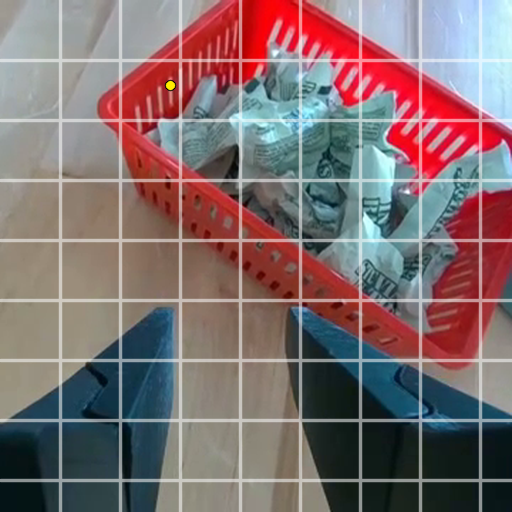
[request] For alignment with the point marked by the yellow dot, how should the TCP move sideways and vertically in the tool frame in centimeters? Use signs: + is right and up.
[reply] -2.1, +5.3
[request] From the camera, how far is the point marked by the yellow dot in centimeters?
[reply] 18.9
